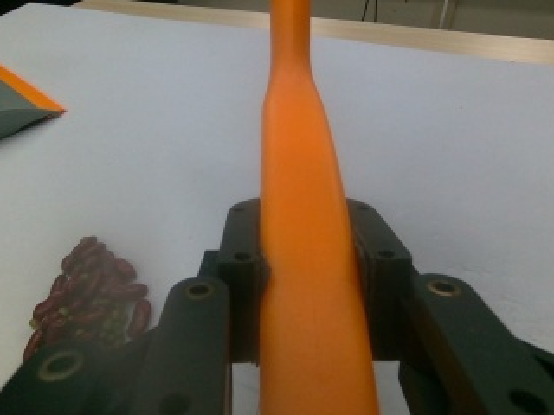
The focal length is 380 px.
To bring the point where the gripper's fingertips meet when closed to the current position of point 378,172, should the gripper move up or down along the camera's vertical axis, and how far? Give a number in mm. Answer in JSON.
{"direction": "up", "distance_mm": 27}

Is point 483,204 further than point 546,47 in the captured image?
No

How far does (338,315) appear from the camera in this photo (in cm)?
7.6

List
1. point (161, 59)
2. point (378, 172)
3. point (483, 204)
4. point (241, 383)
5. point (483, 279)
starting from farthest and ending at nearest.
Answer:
1. point (161, 59)
2. point (378, 172)
3. point (483, 204)
4. point (483, 279)
5. point (241, 383)

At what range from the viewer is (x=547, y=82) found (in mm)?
278

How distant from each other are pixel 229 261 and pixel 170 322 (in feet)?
0.063

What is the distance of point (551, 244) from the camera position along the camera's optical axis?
0.588ft

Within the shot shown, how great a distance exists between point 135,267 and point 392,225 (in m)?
0.129

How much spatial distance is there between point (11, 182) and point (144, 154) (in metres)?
0.086

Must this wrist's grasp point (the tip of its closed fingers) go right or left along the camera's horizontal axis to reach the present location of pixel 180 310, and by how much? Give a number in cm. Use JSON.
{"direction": "left", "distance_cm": 2.2}

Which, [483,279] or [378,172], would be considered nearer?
[483,279]

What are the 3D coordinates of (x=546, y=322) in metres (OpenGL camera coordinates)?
(0.107, -0.046, -0.153)

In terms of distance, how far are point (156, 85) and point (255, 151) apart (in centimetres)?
13.3

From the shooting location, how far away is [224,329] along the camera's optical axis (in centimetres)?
6.0

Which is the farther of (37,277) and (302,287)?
(37,277)

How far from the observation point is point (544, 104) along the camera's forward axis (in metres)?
0.259

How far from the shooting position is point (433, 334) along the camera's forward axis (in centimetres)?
6.1

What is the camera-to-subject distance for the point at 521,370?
1.99 inches

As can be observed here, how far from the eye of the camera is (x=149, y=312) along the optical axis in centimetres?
16.4

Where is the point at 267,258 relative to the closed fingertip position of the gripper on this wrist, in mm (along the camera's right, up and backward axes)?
(-7, -5, 26)

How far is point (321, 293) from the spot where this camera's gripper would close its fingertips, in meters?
0.036

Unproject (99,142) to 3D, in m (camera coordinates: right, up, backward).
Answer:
(-0.125, 0.046, -0.260)

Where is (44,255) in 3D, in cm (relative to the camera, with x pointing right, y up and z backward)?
(-12.1, -2.5, -19.1)

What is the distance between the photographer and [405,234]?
0.188 m

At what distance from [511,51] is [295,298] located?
15.20 inches

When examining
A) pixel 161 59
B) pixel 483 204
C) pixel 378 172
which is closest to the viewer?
pixel 483 204

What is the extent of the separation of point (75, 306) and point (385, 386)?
13.1 centimetres
